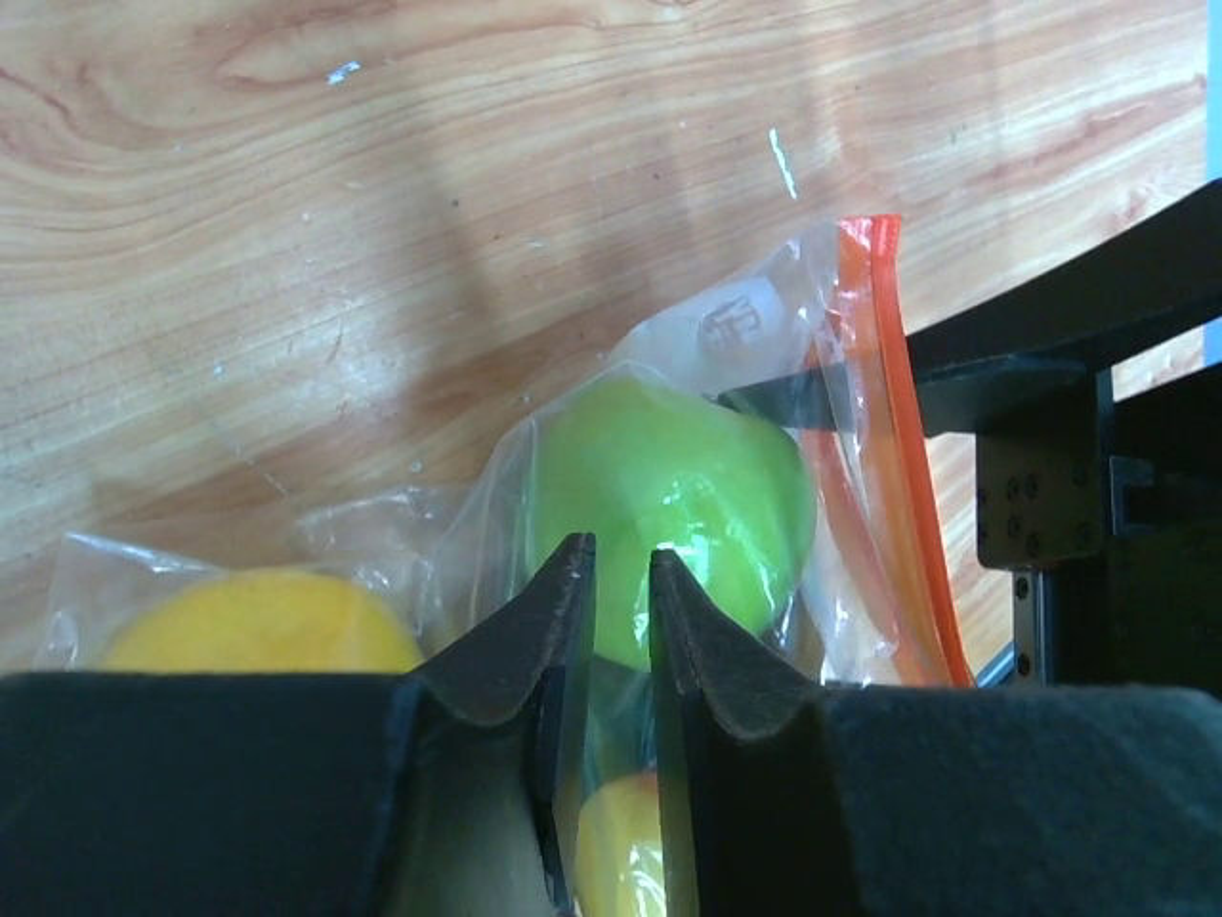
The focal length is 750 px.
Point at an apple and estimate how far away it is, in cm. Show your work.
Location: (646, 467)
Edges: (534, 483), (797, 581)
Apparent span = sqrt((797 - 534)**2 + (581 - 483)**2) = 281 px
Actual span ~ 6.7 cm
Distance = focal length * actual span / apparent span = 750 * 6.7 / 281 = 17.9 cm
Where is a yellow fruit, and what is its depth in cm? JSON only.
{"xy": [260, 619], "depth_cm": 15.3}
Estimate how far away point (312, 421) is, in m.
0.196
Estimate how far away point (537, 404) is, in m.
0.233
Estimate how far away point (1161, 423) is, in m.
0.164
